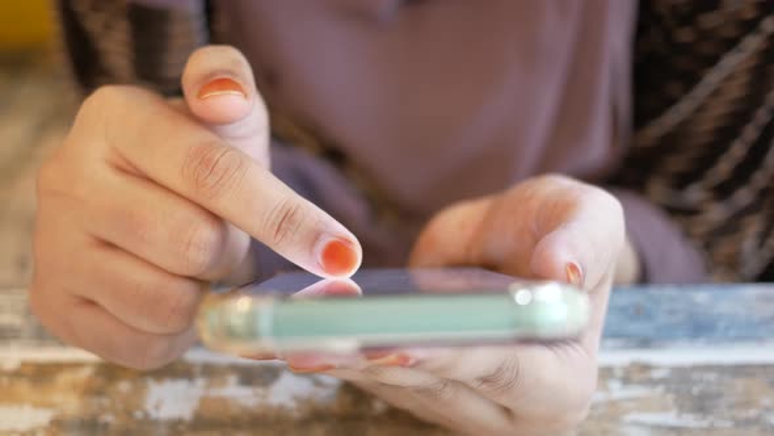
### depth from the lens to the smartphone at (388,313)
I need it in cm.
about 20 cm

